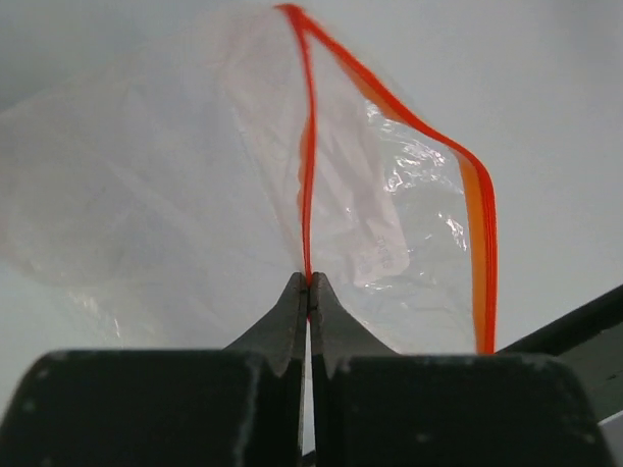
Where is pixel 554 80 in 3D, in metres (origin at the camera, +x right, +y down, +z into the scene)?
(0.185, -0.117, 0.300)

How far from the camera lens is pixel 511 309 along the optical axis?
374mm

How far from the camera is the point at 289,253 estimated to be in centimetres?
32.1

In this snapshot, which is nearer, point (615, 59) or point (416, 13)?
point (416, 13)

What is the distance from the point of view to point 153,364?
34 millimetres

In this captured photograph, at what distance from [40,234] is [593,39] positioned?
0.432 meters

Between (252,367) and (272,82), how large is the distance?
10.35 inches

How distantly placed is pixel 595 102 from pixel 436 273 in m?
0.184

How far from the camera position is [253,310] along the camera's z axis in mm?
335

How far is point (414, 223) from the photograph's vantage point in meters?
0.326

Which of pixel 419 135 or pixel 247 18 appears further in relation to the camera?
pixel 419 135

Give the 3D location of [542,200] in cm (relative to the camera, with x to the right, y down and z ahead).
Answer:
(19.7, -2.8, 33.6)

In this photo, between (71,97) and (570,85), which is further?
(570,85)

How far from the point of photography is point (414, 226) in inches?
12.87

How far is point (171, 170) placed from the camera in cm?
28.5

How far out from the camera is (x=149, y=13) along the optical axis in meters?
0.249

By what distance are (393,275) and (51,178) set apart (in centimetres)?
26.9
